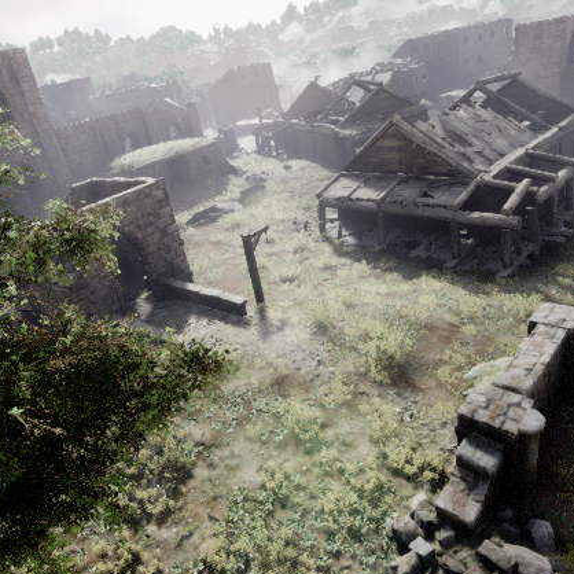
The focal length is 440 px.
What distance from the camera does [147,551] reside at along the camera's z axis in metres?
10.0

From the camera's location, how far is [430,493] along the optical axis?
10914 mm

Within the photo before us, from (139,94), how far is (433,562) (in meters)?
66.9

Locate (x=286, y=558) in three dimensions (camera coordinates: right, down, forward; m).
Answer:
(-0.04, 5.68, 9.59)

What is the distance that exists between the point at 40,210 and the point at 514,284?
3204 centimetres

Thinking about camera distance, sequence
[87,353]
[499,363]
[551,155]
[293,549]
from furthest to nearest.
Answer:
[551,155]
[499,363]
[293,549]
[87,353]

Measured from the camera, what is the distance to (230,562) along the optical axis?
9.57m

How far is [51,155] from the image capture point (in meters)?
34.5

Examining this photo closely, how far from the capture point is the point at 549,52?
44528mm

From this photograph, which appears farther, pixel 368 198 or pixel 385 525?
pixel 368 198

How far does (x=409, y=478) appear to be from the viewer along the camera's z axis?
11.3 metres

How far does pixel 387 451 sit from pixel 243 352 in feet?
19.3

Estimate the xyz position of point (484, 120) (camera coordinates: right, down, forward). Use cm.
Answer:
(1150, -985, 2562)

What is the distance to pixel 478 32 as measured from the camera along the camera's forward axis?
57701mm

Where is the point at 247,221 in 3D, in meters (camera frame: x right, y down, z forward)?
(-2.78, -4.61, 30.28)

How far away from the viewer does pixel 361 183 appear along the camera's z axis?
84.2 feet

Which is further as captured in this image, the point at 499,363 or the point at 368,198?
the point at 368,198

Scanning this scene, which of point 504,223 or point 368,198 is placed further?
point 368,198

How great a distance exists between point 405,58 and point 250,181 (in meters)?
59.0

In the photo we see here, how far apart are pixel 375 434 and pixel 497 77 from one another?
27301mm

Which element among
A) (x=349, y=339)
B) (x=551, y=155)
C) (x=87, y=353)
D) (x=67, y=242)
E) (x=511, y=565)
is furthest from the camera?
(x=551, y=155)

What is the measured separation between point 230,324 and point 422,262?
11.1m

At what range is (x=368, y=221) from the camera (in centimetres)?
2743
